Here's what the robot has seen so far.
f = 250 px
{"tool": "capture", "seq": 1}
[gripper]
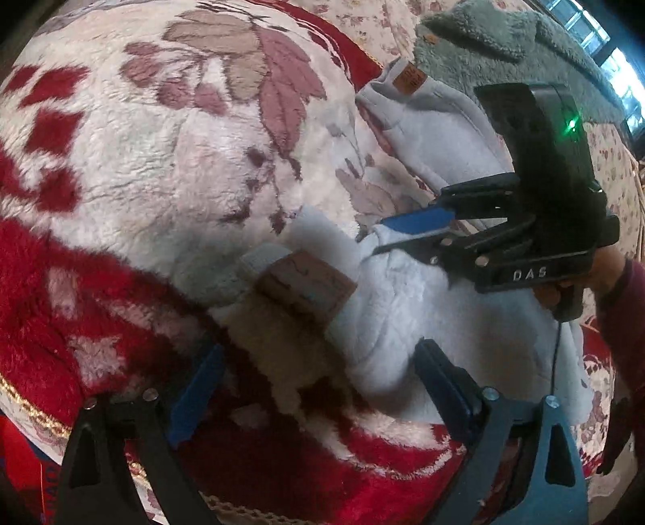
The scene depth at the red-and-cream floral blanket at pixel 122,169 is 2.6 inches.
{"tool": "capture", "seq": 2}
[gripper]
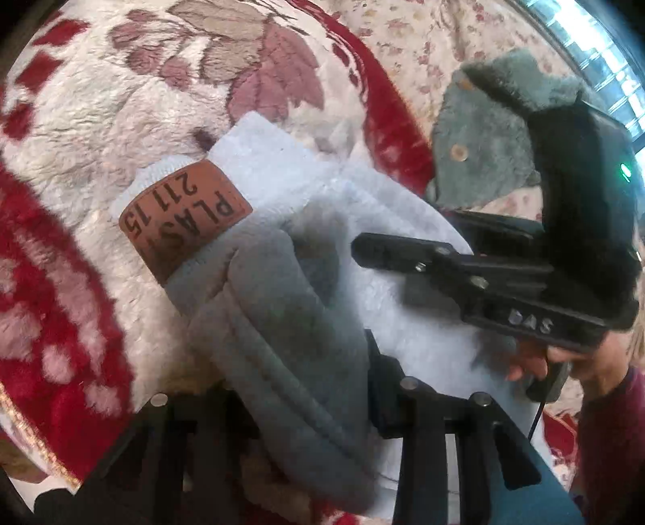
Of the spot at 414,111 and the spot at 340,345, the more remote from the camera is the spot at 414,111.
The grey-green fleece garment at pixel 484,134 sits 10.8 inches from the camera.
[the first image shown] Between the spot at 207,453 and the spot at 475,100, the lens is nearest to the spot at 207,453.
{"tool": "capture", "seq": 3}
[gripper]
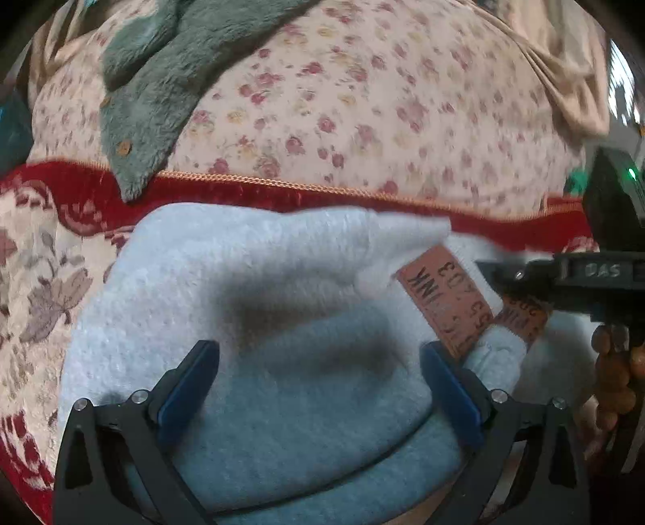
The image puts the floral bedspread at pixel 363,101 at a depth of 12.7 inches.
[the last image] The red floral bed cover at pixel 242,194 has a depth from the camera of 12.9 inches.
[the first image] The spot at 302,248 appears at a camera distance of 6.1 inches.
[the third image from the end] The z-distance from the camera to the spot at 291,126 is 6.0 inches.
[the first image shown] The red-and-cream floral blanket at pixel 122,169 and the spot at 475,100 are 17.5 inches apart.
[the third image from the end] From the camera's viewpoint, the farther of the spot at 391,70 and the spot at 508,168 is the spot at 508,168.
